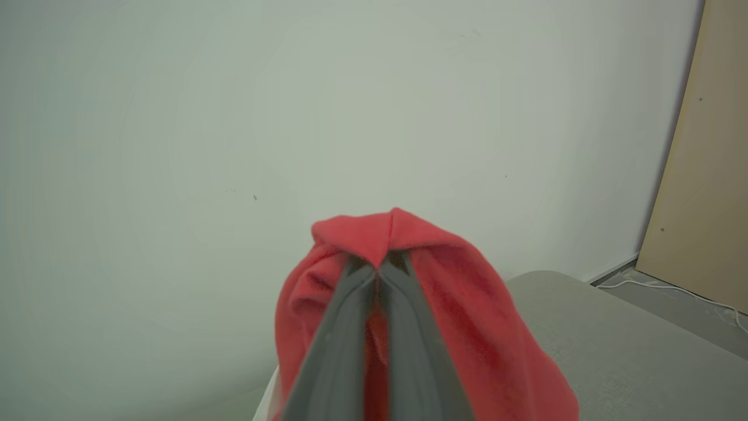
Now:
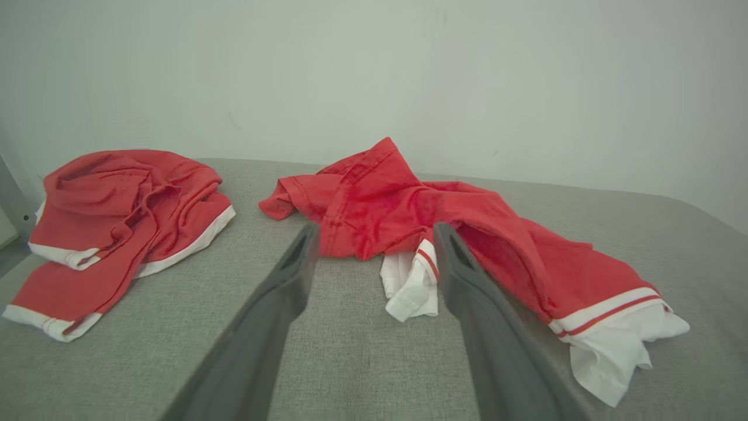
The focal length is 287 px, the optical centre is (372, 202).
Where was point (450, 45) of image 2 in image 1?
[300, 224]
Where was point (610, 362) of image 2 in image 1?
out of view
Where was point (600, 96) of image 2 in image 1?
[467, 214]
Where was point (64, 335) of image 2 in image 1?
out of view
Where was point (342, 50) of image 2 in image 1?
[169, 270]
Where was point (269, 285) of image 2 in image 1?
on the gripper
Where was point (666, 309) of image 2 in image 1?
out of view
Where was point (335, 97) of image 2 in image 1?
[178, 319]
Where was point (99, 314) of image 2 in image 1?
out of view
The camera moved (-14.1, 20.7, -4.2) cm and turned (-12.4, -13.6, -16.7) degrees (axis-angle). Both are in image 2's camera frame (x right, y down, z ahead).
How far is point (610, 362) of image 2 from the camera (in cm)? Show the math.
Match in image 1: out of view, so can't triangulate
Depth by eye ≈ 18.2 cm
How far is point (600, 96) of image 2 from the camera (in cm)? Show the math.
Match in image 1: (467, 214)
Lens distortion: too large to triangulate
Depth by eye ≈ 59.7 cm
